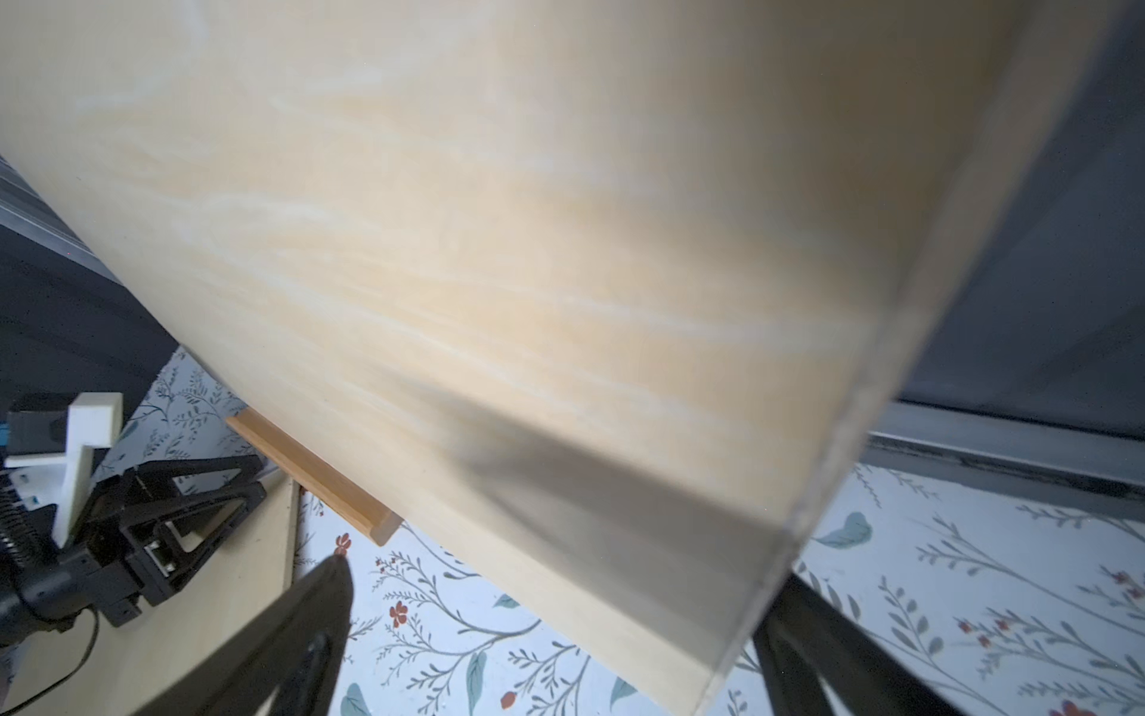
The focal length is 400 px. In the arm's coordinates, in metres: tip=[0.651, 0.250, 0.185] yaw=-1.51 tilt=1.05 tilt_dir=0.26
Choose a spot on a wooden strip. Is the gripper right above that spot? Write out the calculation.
Wooden strip: at (371, 518)
Going straight down, the gripper lands at: (649, 603)
Offset right in the image ≈ -0.181 m
Offset up in the image ≈ 0.047 m
Image right, in the arm's axes = (cos(yaw), sin(yaw)) = (cos(-1.51), sin(-1.51)) = (0.061, -0.998)
Image up, in the arm's axes = (-sin(yaw), cos(yaw)) = (0.998, 0.061)
Move = offset right · image right + offset up · image up = -0.181 · (0.061, -0.998) + 0.047 · (0.998, 0.061) = (0.036, 0.184) m
Target = tip + move = (0.651, 0.250) + (0.036, 0.184) = (0.687, 0.434) m
Distance to move = √(0.036² + 0.184²) = 0.187 m
Lined up (within 0.02 m)? 0.187 ≥ 0.02, so no
